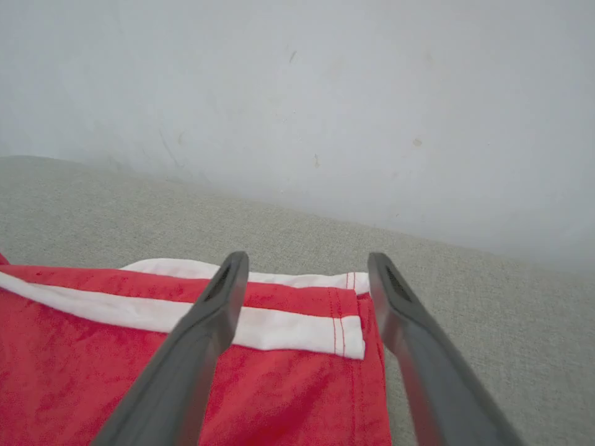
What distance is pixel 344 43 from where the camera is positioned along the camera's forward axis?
307 mm

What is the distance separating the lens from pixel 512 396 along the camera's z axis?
0.608ft

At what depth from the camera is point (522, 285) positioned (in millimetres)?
264

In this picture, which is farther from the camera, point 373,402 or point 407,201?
point 407,201

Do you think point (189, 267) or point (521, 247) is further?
point (521, 247)

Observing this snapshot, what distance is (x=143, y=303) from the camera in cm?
23.6

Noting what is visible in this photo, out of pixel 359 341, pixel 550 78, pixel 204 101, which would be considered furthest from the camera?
pixel 204 101

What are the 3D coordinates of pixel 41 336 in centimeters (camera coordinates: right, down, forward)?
(-18.8, 8.4, 22.3)

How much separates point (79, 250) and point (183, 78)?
24.8 cm

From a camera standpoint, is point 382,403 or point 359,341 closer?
point 382,403

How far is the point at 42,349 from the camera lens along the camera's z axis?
216 mm

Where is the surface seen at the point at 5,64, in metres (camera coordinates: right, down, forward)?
(-0.480, -0.262, 0.488)

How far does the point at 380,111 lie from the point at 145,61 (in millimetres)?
312

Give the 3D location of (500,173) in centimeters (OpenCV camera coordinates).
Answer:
(23.4, -5.7, 33.7)

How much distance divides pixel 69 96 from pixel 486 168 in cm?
61.9

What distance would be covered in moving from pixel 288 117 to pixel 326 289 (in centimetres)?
23.5

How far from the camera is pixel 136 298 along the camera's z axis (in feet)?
0.79

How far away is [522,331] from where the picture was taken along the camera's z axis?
0.736 ft

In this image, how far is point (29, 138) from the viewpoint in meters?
0.60

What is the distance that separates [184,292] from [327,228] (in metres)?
0.16

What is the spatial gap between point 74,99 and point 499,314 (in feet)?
2.10

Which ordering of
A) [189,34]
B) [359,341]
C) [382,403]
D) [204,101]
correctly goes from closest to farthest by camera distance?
[382,403] < [359,341] < [189,34] < [204,101]

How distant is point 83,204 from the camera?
355 mm
